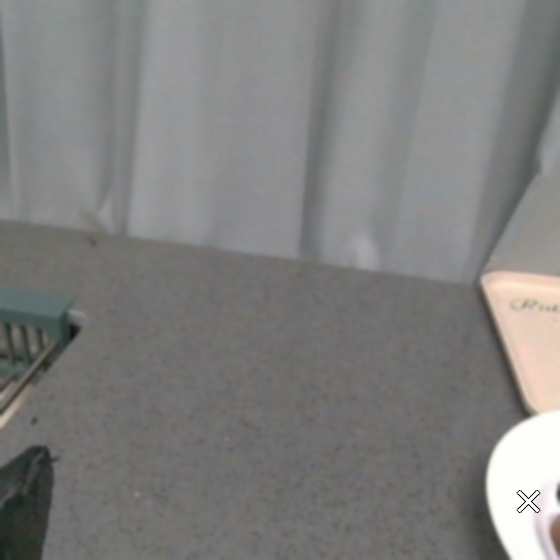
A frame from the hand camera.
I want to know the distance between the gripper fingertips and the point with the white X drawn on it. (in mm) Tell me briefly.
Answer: It measures 334 millimeters.
